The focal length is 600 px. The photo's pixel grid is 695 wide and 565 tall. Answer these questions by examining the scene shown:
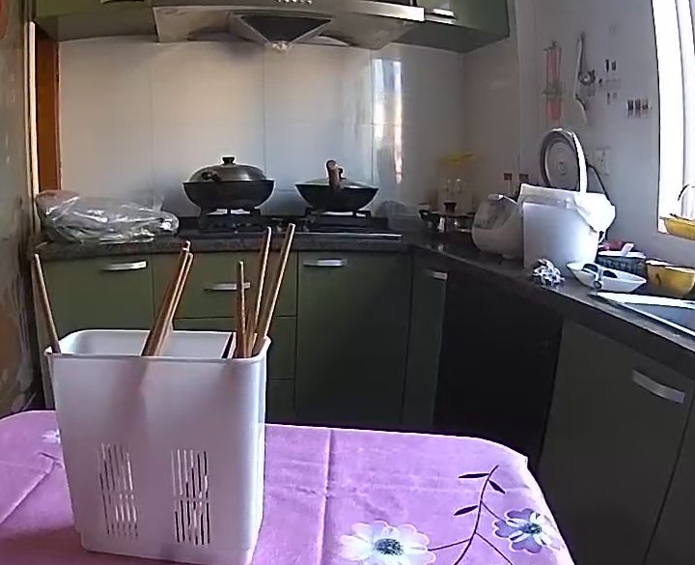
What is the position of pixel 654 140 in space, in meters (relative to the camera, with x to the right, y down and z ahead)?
(0.941, -0.468, 1.603)

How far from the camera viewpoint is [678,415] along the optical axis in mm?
842

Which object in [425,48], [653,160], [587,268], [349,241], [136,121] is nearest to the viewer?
[587,268]

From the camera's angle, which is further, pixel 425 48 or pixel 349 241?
pixel 425 48

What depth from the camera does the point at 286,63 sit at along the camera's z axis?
2396mm

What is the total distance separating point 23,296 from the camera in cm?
175.4

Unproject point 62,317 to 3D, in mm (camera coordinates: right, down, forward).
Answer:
(-929, 91, 1796)

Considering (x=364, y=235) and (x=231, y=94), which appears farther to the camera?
(x=231, y=94)

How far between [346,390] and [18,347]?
112.5cm

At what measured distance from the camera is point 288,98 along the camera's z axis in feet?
7.930

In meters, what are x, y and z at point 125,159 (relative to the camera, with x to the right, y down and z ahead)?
(-0.862, -0.525, 2.267)

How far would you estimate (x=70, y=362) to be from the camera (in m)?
0.347

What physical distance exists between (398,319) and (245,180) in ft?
2.329

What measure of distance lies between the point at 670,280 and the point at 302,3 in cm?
143.4

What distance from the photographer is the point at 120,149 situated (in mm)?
2255

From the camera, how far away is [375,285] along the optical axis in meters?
2.037

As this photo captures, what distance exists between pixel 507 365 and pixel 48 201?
1.520 meters

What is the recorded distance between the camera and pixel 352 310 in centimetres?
203.5

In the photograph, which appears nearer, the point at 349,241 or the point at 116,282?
the point at 116,282

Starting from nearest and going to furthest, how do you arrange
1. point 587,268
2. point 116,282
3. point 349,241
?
point 587,268, point 116,282, point 349,241

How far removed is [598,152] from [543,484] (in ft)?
3.805

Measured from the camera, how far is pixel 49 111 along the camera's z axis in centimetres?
207.8

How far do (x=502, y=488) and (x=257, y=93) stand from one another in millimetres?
2153
